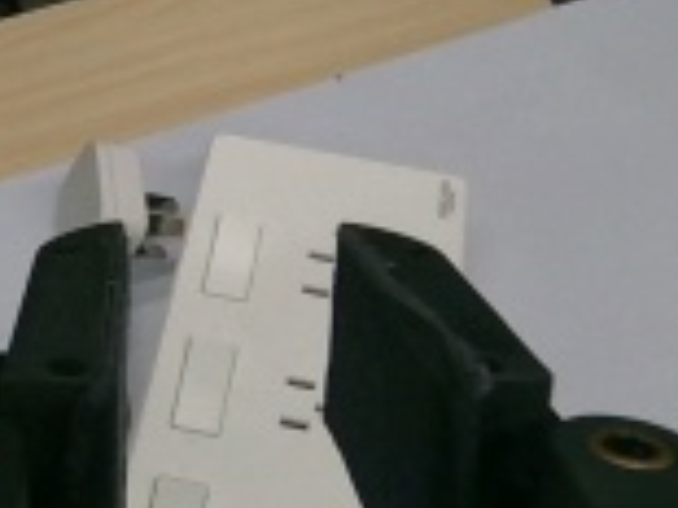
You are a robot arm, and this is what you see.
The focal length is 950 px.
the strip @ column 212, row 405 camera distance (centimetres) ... 26.1
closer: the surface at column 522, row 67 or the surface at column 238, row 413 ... surface at column 238, row 413
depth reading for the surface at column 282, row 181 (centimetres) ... 30.9
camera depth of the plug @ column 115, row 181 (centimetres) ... 28.7
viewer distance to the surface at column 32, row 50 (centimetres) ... 38.1
